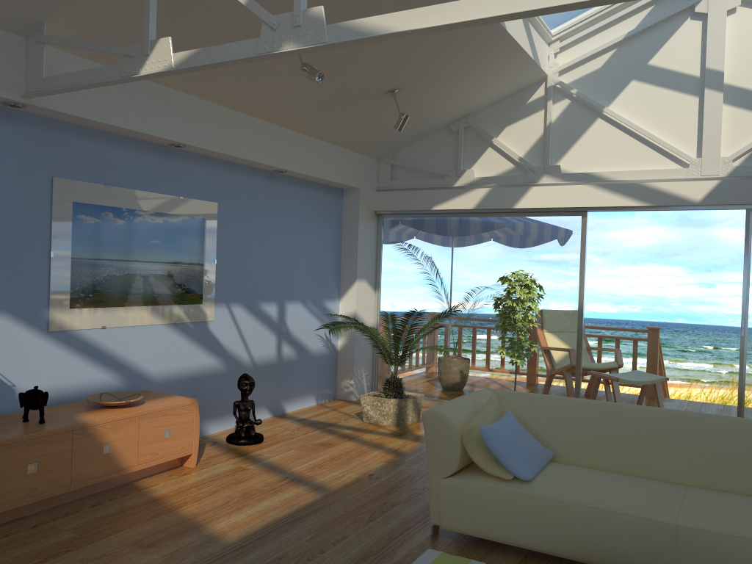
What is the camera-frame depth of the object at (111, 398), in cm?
404.7
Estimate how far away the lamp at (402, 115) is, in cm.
551.5
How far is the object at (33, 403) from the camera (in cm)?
356.4
